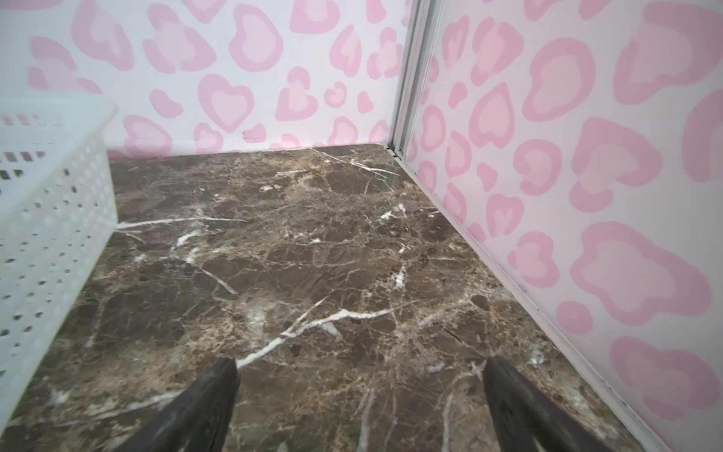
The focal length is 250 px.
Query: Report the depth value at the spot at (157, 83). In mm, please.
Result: Approximately 334 mm.
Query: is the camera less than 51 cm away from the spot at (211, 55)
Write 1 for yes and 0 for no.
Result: 1
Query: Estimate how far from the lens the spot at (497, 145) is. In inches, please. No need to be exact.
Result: 13 in, roughly.
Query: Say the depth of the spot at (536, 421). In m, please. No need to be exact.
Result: Roughly 0.06 m from the viewpoint.
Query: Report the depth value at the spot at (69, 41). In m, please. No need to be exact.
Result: The depth is 0.29 m.
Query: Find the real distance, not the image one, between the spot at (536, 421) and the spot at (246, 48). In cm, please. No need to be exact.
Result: I get 44 cm.
